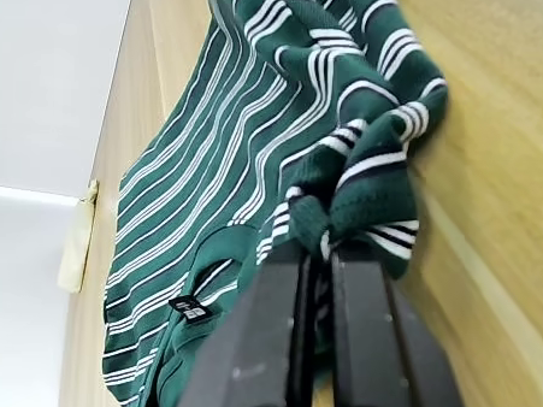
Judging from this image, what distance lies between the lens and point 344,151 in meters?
0.10

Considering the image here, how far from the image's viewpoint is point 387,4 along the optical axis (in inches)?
4.80

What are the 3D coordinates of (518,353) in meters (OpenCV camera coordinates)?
(0.061, 0.037, 0.085)

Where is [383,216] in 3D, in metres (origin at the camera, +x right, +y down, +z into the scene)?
(0.029, 0.003, 0.092)

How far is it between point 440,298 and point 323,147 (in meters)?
0.06

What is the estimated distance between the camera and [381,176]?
0.09 metres

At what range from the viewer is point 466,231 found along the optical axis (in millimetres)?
97

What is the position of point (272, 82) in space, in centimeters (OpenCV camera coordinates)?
(0.1, -5.9, 17.8)

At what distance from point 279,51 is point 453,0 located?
0.07 metres

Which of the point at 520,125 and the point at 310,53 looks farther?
the point at 310,53

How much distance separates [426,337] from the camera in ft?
0.20

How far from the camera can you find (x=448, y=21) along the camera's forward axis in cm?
11.2

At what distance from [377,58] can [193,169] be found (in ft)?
0.56

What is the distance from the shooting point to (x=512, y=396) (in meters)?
0.09

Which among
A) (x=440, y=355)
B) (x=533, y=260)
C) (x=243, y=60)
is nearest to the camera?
(x=440, y=355)

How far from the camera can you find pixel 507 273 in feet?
0.29

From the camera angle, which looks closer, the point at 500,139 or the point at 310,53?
the point at 500,139

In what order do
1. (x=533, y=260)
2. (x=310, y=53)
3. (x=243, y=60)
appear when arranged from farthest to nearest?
(x=243, y=60), (x=310, y=53), (x=533, y=260)

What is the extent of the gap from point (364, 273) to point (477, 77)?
2.79 inches

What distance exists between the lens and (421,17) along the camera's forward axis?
0.391ft

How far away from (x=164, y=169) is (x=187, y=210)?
0.203ft

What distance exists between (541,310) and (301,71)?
111mm

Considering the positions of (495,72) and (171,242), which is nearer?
(495,72)
